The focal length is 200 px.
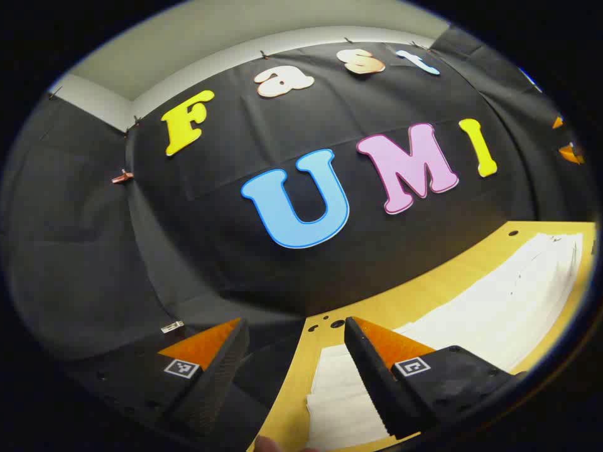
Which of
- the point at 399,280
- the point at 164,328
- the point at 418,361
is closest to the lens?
the point at 418,361

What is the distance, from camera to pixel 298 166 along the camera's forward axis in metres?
0.688

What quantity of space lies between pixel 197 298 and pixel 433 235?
3.293 feet

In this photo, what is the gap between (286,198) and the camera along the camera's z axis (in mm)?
683

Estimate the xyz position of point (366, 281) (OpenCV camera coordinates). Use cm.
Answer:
(25.8, 24.7, 73.6)

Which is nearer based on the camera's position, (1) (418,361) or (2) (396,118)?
(1) (418,361)

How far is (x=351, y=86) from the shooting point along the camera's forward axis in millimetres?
691

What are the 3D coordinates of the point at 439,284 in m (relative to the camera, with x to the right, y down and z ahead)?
(0.512, 0.239, 0.588)

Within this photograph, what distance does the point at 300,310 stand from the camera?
0.791m

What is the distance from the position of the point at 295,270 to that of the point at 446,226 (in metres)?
0.689

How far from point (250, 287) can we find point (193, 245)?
281mm

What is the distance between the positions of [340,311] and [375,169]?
0.667m

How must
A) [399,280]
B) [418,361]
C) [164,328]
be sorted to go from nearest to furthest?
[418,361] < [164,328] < [399,280]

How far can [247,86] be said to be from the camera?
694mm

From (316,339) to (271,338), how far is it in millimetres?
249

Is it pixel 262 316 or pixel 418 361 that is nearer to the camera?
pixel 418 361

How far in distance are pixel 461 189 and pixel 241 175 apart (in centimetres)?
97.0

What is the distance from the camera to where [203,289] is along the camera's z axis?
0.668 meters

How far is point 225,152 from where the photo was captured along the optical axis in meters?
0.675

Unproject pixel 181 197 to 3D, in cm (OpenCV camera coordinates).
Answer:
(-45.8, -12.6, 66.4)

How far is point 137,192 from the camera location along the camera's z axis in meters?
0.655

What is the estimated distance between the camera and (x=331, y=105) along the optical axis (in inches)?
27.36

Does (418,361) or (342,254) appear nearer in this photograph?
(418,361)
